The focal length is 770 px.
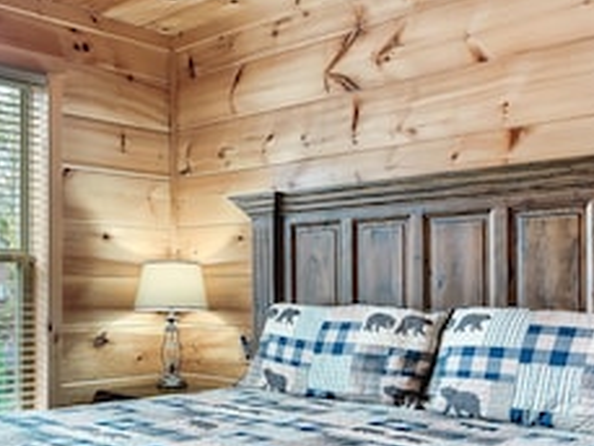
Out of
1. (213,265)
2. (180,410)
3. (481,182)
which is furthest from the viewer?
(213,265)

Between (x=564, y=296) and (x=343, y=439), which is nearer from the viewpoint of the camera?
(x=343, y=439)

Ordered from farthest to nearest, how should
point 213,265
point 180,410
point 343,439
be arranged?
point 213,265 → point 180,410 → point 343,439

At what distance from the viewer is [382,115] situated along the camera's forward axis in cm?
323

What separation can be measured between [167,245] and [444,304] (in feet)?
5.19

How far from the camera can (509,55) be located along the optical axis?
9.58 feet

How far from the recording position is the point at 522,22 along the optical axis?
9.52ft

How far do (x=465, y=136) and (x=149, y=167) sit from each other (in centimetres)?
159

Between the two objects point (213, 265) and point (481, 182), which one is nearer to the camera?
point (481, 182)

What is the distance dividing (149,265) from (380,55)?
134 cm

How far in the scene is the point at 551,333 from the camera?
239 centimetres

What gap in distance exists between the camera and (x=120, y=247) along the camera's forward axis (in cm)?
367

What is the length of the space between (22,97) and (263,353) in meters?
1.57

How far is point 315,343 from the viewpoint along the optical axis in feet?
9.25

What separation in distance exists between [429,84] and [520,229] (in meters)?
0.70

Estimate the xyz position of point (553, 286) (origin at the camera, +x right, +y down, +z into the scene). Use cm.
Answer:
(83, 22, 268)

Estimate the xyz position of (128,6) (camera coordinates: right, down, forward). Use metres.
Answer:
(-0.79, -0.99, 3.54)

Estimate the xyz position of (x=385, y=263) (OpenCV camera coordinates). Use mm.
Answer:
(326, 164, 3066)

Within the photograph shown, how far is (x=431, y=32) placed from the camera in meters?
3.12

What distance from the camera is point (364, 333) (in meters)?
2.73

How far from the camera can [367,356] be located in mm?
2664

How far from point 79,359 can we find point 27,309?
0.35 m

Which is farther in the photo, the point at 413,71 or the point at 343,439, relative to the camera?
the point at 413,71
